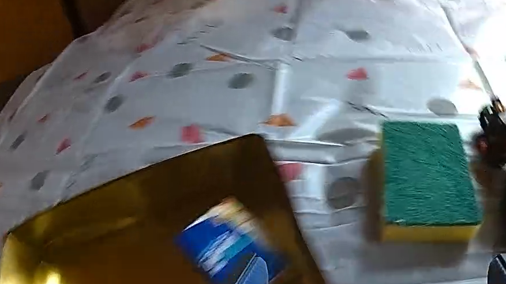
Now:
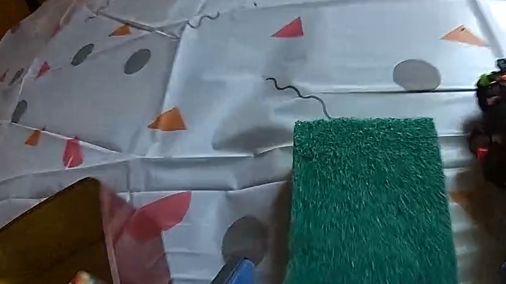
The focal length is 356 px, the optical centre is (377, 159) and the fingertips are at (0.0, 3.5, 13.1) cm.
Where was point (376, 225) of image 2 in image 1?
[431, 171]
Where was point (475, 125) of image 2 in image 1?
[478, 135]
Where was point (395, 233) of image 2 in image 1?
[442, 176]
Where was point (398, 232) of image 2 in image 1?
[444, 175]
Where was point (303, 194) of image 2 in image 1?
[391, 155]
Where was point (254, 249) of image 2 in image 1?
[351, 195]
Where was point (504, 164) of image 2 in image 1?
[496, 153]
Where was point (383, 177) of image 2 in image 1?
[432, 149]
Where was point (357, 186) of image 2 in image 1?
[419, 153]
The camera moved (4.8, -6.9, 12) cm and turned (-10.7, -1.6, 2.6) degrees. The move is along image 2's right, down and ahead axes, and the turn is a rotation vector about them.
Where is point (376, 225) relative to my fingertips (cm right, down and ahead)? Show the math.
In image 1: (431, 171)
Lens distortion: small
With the camera's turn undone = (431, 171) rotated by (10.7, 1.6, -2.6) degrees = (441, 101)
Disparity in y = 101 − 225 = -124 px
Pixels from centre = 101 − 159 = -58 px
Depth = (focal length × move down − pixels from centre × move ahead) ÷ disparity = (356 × (-6.9) − (-58) × 12) ÷ (-124) = (-2456.4 − (-696)) ÷ (-124) = -1760.4 ÷ (-124) = 14.2 cm
Right of the camera = (x − centre x) × depth ÷ focal length = (376 − 377) × 14.2 ÷ 356 = 0.0 cm
Down from the camera = (y − centre y) × depth ÷ focal length = (225 − 159) × 14.2 ÷ 356 = 2.6 cm
Offset = (right, down, depth) − fingertips = (0.0, 2.6, 14.2) − (0.0, 3.5, 13.1) = (0.0, -0.9, 1.1) cm
Would the fingertips close on that exact spot? maybe
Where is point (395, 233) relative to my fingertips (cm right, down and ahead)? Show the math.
In image 1: (442, 176)
Lens distortion: small
With the camera's turn undone = (442, 176) rotated by (10.7, 1.6, -2.6) degrees = (452, 106)
Disparity in y = 106 − 233 = -127 px
Pixels from centre = 106 − 159 = -53 px
Depth = (focal length × move down − pixels from centre × move ahead) ÷ disparity = (356 × (-6.9) − (-53) × 12) ÷ (-127) = (-2456.4 − (-636)) ÷ (-127) = -1820.4 ÷ (-127) = 14.3 cm
Right of the camera = (x − centre x) × depth ÷ focal length = (395 − 377) × 14.3 ÷ 356 = 0.7 cm
Down from the camera = (y − centre y) × depth ÷ focal length = (233 − 159) × 14.3 ÷ 356 = 3.0 cm
Offset = (right, down, depth) − fingertips = (0.7, 3.0, 14.3) − (0.0, 3.5, 13.1) = (0.7, -0.5, 1.2) cm
Would the fingertips close on that exact spot? maybe
